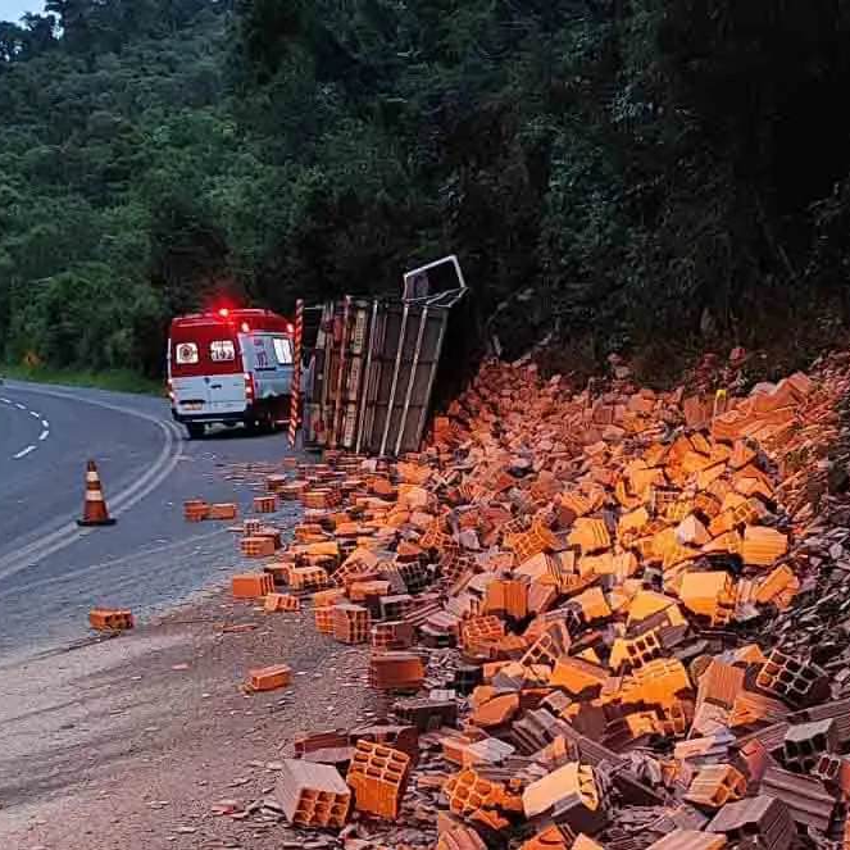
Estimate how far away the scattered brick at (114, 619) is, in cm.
797.7
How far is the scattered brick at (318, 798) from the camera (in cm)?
469.1
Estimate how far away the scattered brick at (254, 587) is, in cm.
874.2
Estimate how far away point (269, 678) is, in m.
6.512
